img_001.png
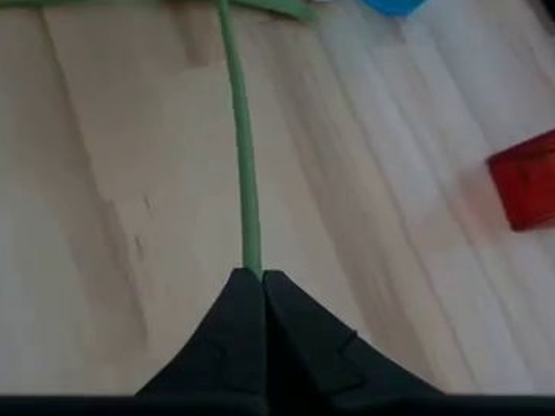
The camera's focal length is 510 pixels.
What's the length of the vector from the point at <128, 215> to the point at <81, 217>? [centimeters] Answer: 2.2
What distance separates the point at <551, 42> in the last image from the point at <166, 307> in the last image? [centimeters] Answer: 36.9
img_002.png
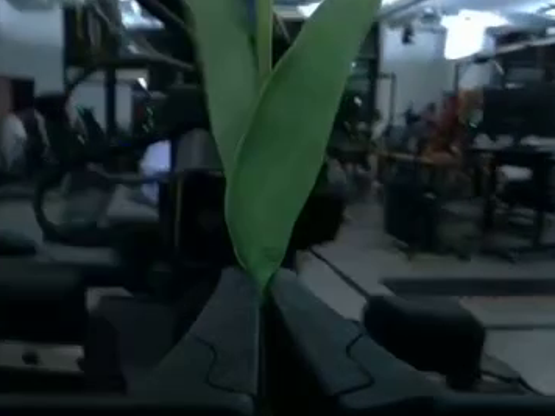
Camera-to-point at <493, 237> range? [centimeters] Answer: 470.6
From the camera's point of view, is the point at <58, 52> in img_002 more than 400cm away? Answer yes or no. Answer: Yes
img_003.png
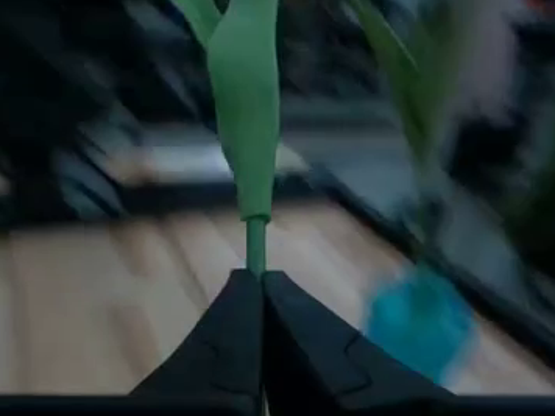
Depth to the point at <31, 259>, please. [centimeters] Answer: 43.7
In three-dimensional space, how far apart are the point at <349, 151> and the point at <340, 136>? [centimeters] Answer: 31.2
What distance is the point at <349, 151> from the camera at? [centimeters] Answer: 336.5
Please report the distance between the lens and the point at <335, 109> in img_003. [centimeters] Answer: 429.5
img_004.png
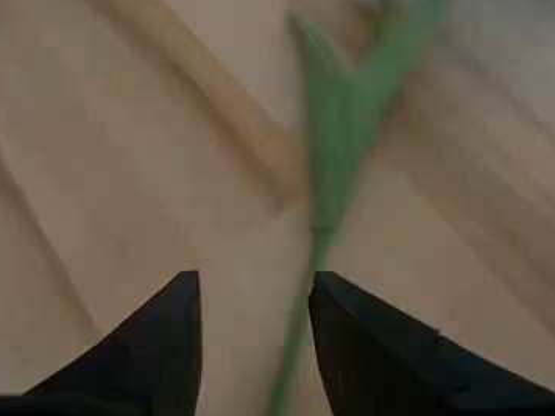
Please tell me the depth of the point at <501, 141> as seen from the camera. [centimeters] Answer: 18.4
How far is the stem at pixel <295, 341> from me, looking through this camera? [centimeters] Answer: 15.7
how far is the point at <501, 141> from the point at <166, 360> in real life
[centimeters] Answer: 15.6
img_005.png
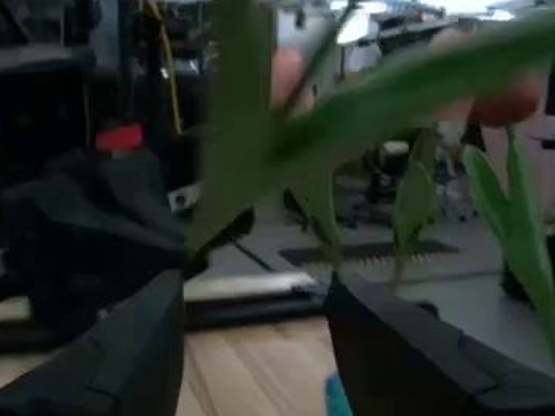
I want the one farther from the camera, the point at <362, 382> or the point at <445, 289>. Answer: point at <445, 289>
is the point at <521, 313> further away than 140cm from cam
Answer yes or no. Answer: Yes
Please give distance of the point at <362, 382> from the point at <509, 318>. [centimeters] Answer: 301.6
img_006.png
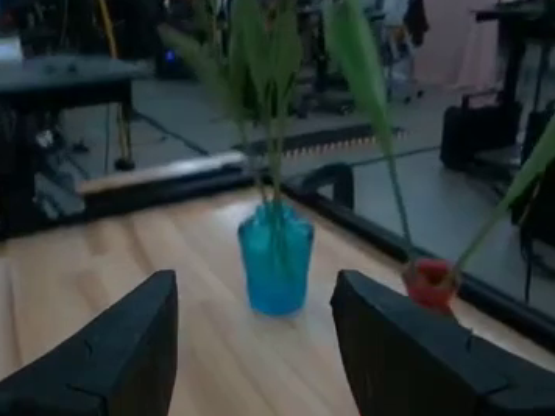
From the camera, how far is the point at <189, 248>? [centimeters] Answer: 59.6
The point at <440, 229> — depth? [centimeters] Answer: 251.5
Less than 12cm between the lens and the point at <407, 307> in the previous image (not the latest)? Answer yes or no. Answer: Yes
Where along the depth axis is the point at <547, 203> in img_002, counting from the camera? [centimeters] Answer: 463.7
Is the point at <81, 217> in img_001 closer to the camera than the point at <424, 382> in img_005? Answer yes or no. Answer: No
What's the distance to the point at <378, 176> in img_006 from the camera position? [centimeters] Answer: 317.3
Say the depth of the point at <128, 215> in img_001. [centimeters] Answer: 23.8
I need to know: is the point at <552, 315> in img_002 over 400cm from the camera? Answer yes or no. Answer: No
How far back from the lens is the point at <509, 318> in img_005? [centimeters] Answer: 281.4
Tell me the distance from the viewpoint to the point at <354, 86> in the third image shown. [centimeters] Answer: 472.4
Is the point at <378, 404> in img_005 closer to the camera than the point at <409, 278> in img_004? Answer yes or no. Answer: Yes
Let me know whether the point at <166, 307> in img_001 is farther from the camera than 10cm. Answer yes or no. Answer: Yes
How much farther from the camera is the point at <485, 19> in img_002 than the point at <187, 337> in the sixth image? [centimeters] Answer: 484.6
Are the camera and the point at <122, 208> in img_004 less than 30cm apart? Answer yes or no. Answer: Yes
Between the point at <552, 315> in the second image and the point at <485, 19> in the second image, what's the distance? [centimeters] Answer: 328.6
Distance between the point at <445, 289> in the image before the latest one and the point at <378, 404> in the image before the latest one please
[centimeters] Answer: 330.4
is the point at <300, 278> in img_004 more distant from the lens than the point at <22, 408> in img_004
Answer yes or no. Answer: Yes
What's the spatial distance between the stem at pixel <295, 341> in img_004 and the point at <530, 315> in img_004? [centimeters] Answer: 7.0
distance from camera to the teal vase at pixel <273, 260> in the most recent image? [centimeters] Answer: 45.8
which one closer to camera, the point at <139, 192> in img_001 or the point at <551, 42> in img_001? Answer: point at <139, 192> in img_001
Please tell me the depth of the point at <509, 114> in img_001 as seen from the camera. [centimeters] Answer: 37.1
